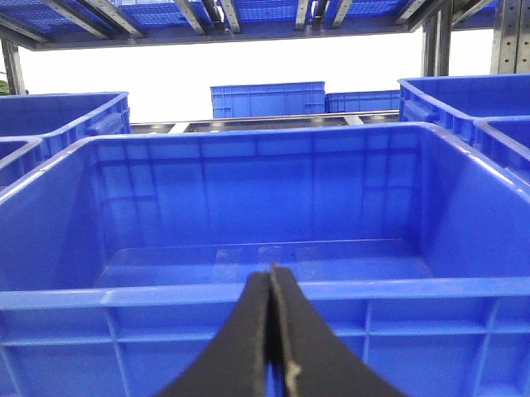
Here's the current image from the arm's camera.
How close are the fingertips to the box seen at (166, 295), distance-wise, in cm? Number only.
11.6

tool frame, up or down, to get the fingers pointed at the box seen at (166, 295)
down

